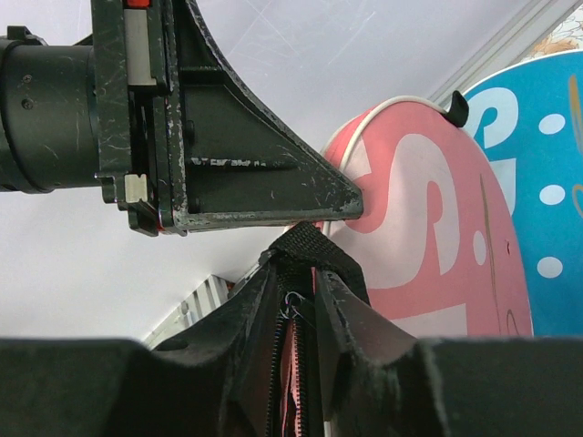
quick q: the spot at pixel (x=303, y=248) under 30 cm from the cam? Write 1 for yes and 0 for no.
1
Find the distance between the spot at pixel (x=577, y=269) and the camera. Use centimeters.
30.0 cm
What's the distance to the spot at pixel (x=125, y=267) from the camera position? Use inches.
22.3 in
